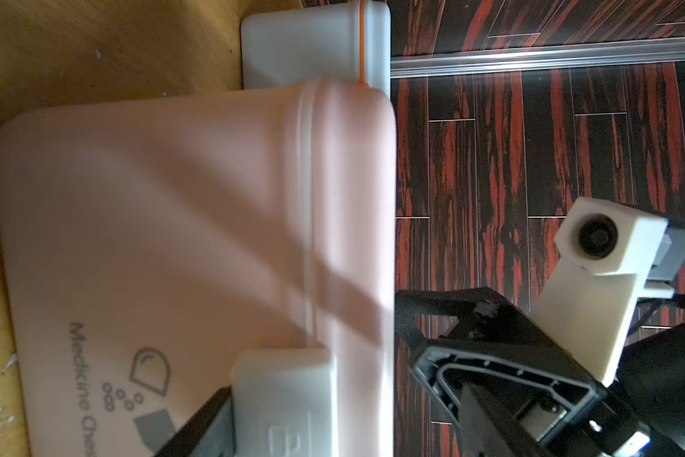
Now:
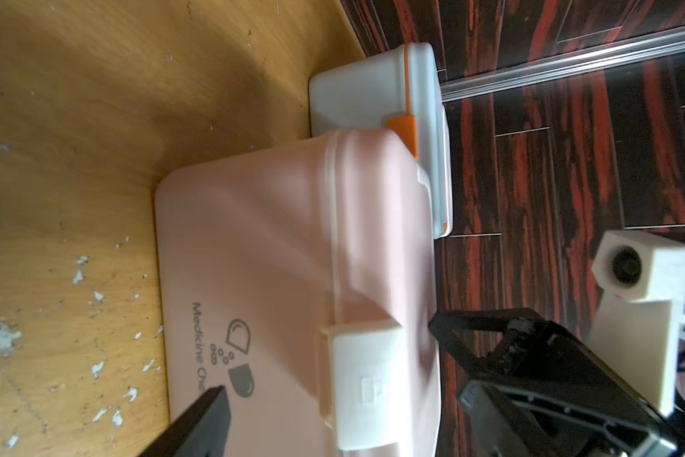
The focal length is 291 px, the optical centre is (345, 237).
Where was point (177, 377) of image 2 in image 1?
[45, 431]
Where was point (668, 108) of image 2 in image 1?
[566, 114]
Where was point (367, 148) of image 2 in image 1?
[359, 111]
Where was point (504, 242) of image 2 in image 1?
[432, 225]
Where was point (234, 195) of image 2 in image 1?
[141, 161]
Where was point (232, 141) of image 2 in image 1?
[135, 82]
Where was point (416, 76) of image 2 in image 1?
[372, 39]
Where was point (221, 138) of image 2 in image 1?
[116, 74]
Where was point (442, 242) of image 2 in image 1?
hidden
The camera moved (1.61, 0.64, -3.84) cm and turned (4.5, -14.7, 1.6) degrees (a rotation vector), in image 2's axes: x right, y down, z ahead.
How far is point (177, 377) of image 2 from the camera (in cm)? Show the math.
Same point in image 1: (45, 431)
Lens distortion: small, but non-square pixels can throw off triangulation
Depth by eye ≈ 18.0 cm
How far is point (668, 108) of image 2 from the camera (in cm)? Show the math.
Same point in image 1: (566, 114)
Lens distortion: small, but non-square pixels can throw off triangulation
Depth by eye ≈ 58.3 cm
